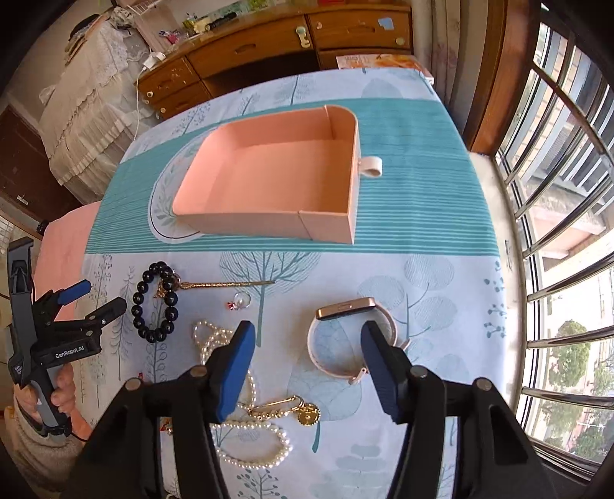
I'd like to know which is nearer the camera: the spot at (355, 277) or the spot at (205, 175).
The spot at (355, 277)
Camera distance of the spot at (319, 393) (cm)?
~16.6 cm
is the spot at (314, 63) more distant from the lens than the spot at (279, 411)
Yes
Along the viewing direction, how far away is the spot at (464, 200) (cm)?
~18.5 cm
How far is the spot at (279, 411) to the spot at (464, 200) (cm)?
~25.4 cm
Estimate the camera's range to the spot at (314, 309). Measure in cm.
~18.9 cm
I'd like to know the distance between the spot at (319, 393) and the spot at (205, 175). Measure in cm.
~25.6 cm
